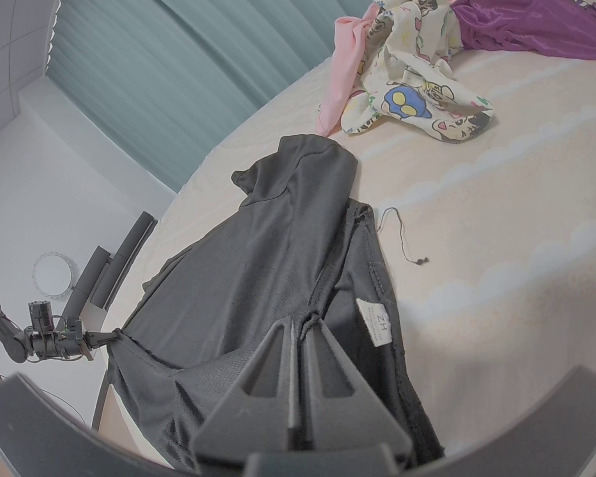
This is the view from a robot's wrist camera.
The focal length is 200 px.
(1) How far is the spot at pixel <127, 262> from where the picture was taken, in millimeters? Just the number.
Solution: 1749
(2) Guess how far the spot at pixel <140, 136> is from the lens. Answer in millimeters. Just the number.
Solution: 1609
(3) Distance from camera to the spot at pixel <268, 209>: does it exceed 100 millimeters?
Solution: Yes
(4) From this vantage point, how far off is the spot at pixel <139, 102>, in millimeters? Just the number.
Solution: 1301
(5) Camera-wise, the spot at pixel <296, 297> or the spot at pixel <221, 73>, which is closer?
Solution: spot at pixel <296, 297>
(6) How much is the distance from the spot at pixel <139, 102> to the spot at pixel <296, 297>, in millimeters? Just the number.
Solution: 2265
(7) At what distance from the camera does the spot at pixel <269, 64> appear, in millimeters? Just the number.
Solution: 1100
